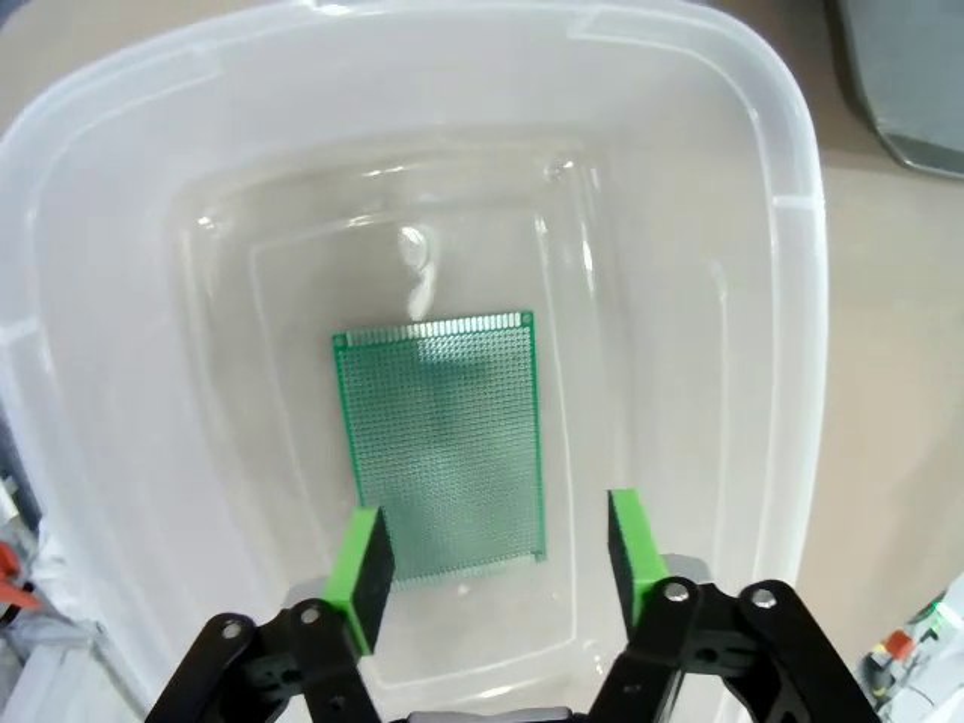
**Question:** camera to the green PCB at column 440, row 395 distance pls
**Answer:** Somewhere near 22.2 cm.

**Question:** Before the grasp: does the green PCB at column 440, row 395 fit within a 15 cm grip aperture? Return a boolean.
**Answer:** True

